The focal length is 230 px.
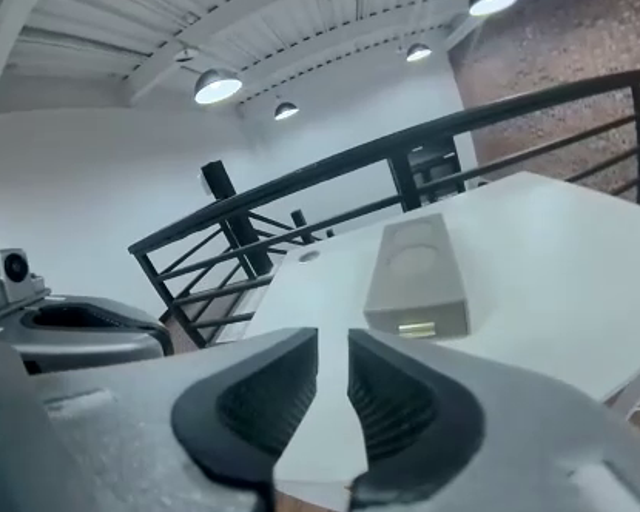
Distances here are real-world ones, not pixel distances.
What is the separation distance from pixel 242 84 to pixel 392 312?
4355 mm

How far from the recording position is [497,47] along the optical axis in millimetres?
2255

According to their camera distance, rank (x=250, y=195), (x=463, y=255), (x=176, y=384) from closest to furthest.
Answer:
(x=176, y=384)
(x=463, y=255)
(x=250, y=195)

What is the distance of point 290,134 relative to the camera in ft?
14.753

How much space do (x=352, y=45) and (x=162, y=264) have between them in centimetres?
476.7

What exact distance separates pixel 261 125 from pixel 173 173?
2642 mm

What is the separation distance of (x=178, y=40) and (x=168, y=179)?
162.7 centimetres

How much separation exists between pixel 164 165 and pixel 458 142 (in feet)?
18.935

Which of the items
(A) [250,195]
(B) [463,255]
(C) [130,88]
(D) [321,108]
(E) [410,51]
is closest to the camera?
(B) [463,255]

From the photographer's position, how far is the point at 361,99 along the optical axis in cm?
407.8

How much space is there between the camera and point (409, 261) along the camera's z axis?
325 millimetres

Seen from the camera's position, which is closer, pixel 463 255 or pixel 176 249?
pixel 463 255

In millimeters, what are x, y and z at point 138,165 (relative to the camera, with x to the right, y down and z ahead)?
(-2031, -900, 2082)

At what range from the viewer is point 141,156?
2120mm

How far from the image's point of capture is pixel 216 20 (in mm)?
1530

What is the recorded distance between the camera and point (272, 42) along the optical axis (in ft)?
8.118

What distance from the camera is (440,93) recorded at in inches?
154.73

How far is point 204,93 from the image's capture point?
169.8cm

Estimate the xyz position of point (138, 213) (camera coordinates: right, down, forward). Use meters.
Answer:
(-1.885, -0.360, 2.054)

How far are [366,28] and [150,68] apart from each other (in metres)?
3.202

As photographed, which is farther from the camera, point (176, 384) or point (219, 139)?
point (219, 139)

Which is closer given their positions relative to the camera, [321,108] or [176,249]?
[176,249]

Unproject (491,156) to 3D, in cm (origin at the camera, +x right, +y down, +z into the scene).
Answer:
(367.7, -199.0, 392.9)
